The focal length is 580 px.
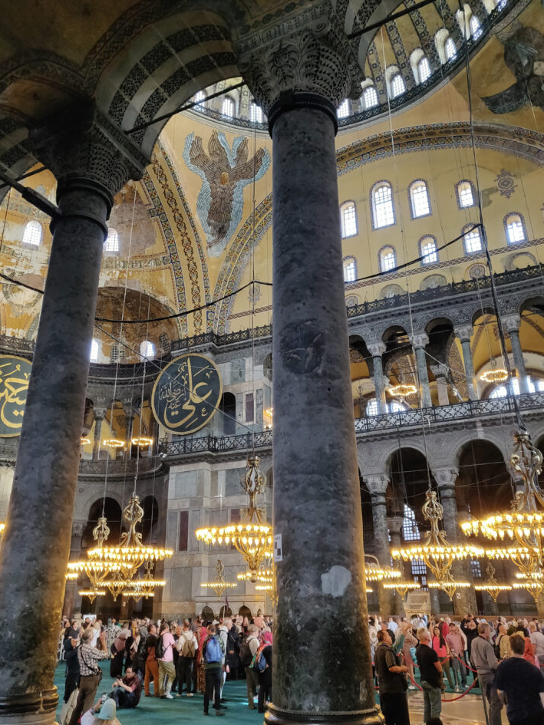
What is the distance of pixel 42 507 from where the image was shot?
3.90 m

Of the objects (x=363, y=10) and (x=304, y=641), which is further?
(x=363, y=10)

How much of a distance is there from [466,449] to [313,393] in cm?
1380

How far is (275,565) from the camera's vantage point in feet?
9.28

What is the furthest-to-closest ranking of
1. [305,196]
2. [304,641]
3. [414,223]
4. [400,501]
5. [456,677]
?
1. [400,501]
2. [414,223]
3. [456,677]
4. [305,196]
5. [304,641]

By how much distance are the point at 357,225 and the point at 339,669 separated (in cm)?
1545

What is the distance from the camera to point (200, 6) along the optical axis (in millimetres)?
4513

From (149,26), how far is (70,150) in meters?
1.25

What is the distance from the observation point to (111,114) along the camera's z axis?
517 centimetres

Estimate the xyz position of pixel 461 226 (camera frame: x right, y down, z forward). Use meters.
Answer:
(5.04, -3.61, 15.42)

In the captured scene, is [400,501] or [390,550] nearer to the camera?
[390,550]

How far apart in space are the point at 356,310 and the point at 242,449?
194 inches

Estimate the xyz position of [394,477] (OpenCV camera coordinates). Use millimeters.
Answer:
(4076, 3819, 19378)

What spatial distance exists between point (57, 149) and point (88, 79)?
26.4 inches

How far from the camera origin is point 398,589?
559 inches

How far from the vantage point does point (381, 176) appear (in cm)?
1683

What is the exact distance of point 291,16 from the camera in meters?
3.92

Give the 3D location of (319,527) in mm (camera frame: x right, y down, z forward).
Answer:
(221, 767, 2714)

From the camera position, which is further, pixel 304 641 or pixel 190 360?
pixel 190 360

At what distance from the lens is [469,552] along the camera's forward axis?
417 inches

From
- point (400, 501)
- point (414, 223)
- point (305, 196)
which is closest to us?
point (305, 196)

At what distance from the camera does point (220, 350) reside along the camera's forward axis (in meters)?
17.4

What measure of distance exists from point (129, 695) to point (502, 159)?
1449cm
